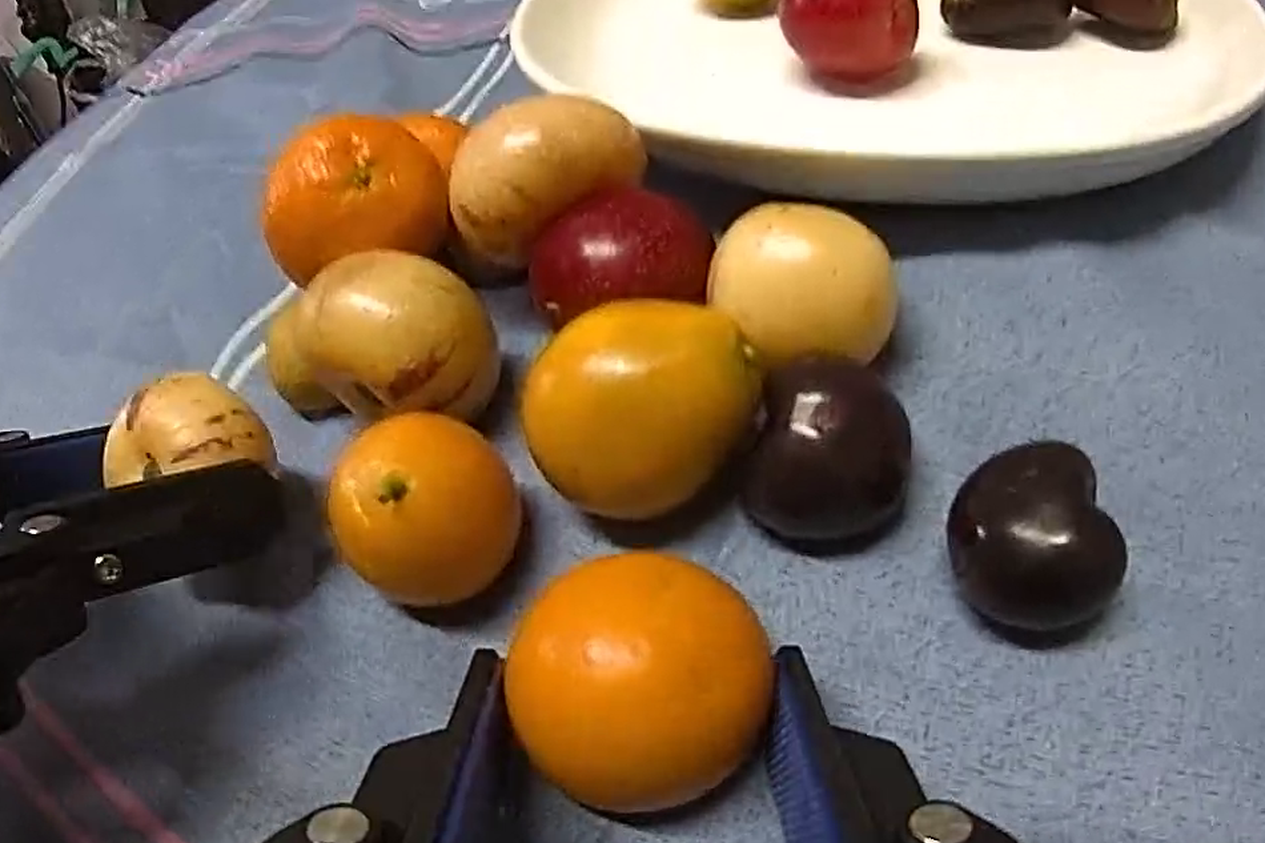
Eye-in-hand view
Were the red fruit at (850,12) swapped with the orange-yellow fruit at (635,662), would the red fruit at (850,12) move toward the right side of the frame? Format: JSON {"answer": "no"}
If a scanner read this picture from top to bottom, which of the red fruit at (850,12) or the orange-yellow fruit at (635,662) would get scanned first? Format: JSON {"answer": "the red fruit"}
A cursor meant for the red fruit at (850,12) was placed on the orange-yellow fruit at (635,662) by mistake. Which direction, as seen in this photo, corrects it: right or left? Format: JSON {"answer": "right"}
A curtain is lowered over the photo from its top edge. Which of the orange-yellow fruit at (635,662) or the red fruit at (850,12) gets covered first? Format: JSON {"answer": "the red fruit"}
